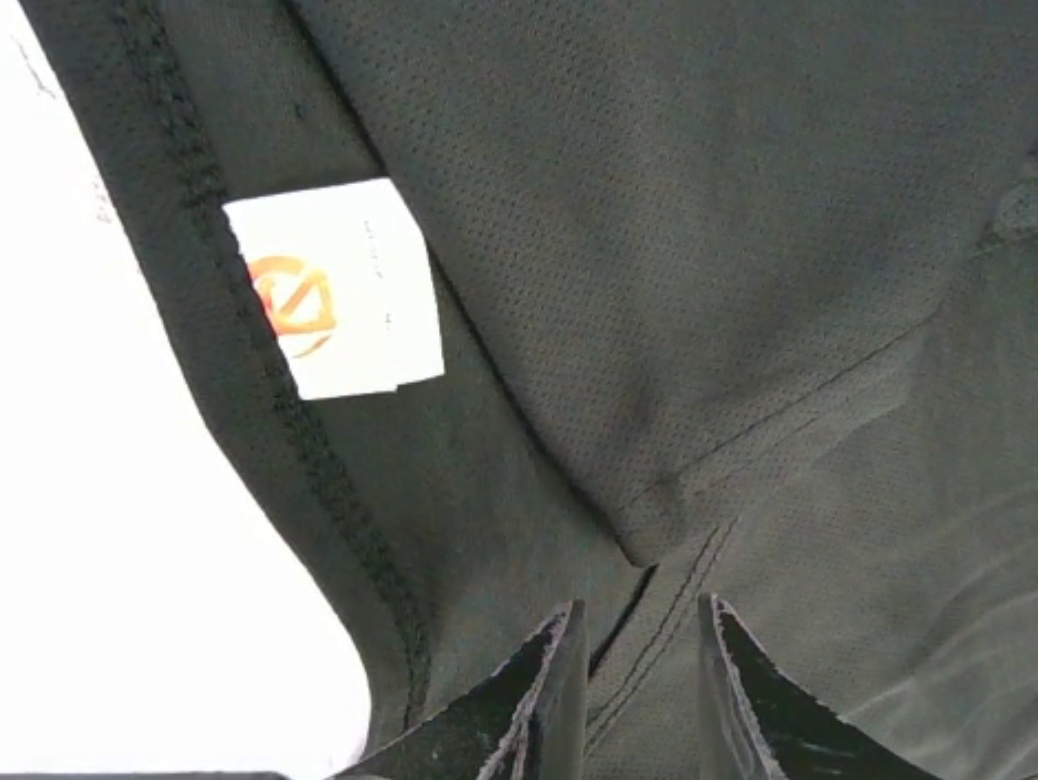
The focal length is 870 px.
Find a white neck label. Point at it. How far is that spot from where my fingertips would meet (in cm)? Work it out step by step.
Where the fingertips would meet: pixel (636, 619), depth: about 14.9 cm
White neck label: pixel (336, 288), depth: about 12.8 cm
Ahead = object depth - fingertip depth = 12.8 - 14.9 = -2.1 cm
Right of the fingertips: about -4.4 cm
Down from the fingertips: about -5.2 cm
Straight-line distance = sqrt(ahead^2 + right^2 + down^2) = sqrt((-2.1)^2 + (-4.4)^2 + (-5.2)^2) = 7.1 cm
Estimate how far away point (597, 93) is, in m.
0.132
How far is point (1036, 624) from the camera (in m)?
0.253
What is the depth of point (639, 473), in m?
0.166
